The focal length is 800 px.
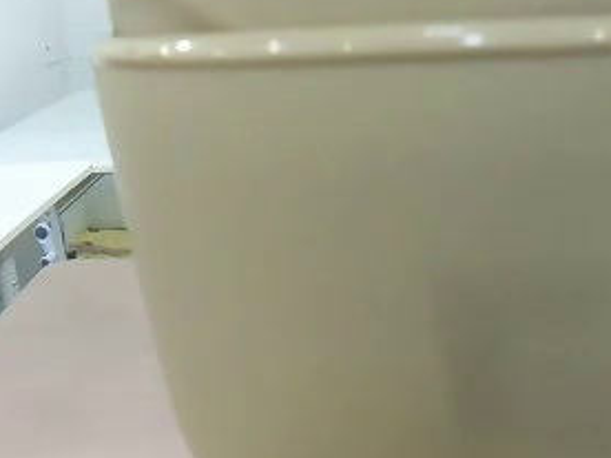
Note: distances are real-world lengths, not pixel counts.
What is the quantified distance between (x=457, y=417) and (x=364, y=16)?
1.38 inches

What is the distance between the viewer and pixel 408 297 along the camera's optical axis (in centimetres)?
6.5

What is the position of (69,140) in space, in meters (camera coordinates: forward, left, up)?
(2.122, 0.645, 0.239)

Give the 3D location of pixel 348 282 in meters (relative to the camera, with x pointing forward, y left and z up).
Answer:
(0.065, -0.003, -0.004)

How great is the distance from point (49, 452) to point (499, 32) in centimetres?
63.4

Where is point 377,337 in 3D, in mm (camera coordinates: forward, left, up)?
(67, -6, -9)

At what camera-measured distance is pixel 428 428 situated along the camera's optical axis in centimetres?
6.9

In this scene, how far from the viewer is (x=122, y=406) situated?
0.679 meters

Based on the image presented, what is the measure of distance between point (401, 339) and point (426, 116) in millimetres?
19

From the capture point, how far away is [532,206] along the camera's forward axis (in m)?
0.060

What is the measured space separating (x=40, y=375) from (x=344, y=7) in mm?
746

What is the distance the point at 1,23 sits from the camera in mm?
2772

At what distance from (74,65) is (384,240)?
360.2 centimetres

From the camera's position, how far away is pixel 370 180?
0.061 m

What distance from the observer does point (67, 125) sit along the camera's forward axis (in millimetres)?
2363

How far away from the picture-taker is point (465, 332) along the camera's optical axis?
0.065 m

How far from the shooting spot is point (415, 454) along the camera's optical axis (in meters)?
0.071
